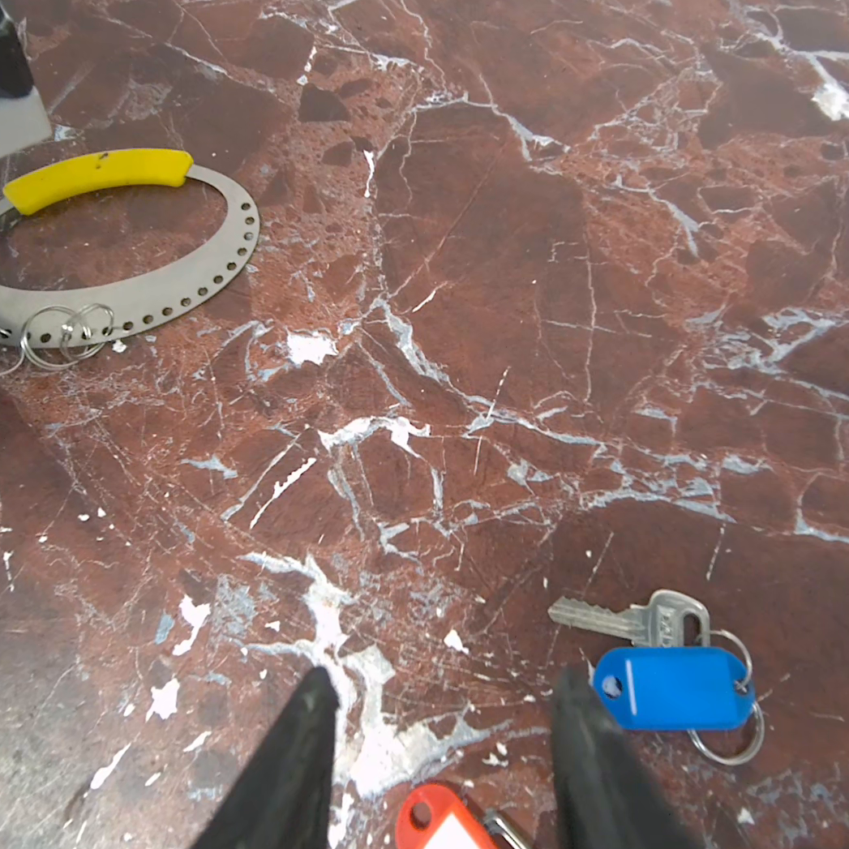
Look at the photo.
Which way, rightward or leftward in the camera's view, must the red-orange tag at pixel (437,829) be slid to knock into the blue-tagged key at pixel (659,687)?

Rightward.

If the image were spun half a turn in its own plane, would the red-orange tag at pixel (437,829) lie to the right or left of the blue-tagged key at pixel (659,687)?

Right.

